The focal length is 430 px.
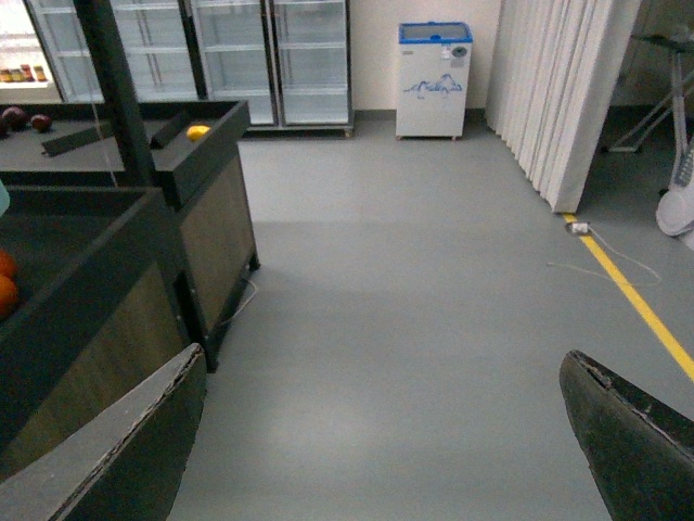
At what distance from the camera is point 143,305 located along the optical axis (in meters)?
0.896

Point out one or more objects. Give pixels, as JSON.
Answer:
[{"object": "small white freezer", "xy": [434, 76]}, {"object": "small yellow fruit", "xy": [197, 132]}]

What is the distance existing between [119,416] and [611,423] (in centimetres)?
9.1

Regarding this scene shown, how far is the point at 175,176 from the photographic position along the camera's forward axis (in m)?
0.976

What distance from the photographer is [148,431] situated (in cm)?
7.5

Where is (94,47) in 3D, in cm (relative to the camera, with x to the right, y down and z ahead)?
(-48.2, -41.7, 81.6)

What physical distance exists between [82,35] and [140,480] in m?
1.006

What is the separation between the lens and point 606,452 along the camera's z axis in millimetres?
84

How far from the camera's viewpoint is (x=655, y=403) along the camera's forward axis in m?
0.080

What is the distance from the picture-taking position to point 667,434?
2.80 inches

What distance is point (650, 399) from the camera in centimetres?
8.0

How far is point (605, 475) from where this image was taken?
8.5 cm

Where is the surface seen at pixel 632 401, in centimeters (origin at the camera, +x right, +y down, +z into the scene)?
(5.3, 2.5, 7.9)
